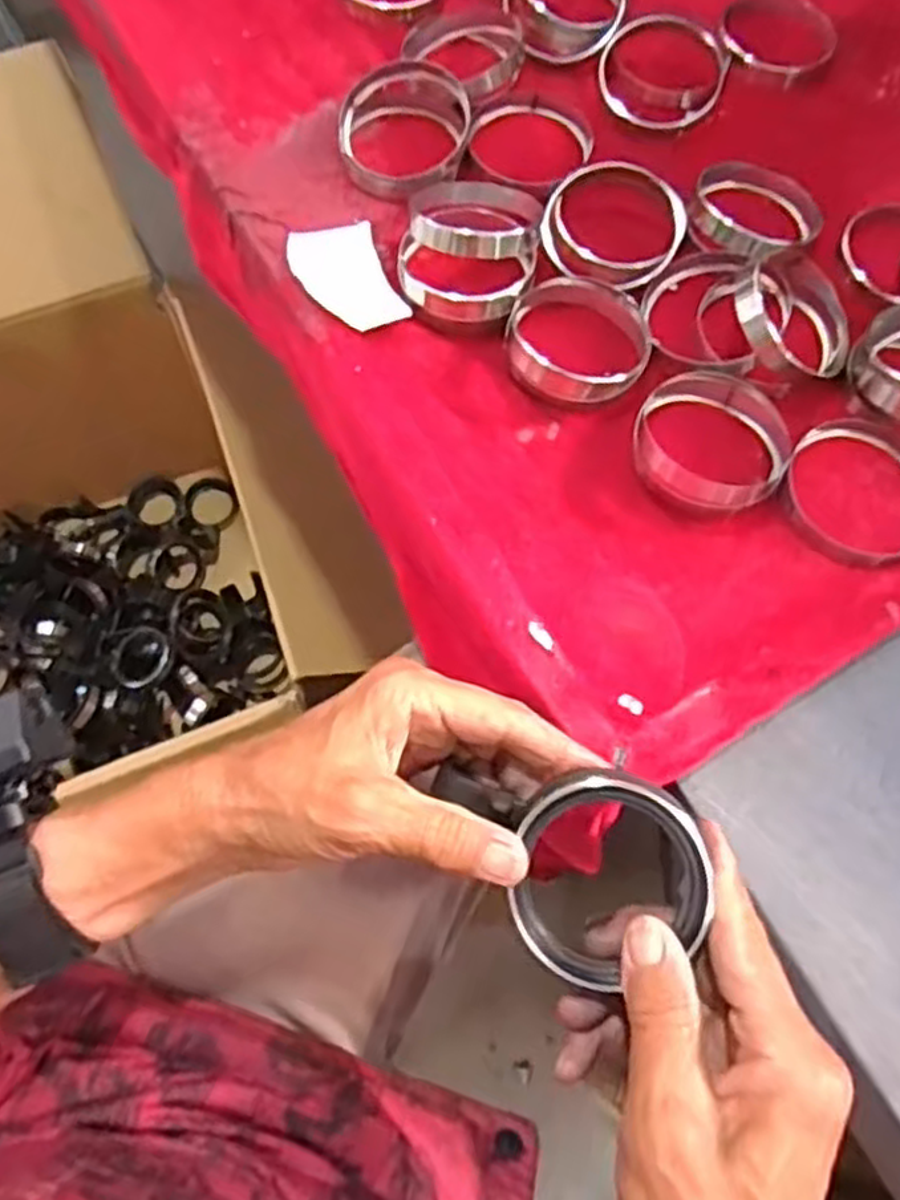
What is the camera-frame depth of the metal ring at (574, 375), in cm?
43.3
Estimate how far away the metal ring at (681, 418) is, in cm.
42.4
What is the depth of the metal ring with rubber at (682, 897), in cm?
31.2
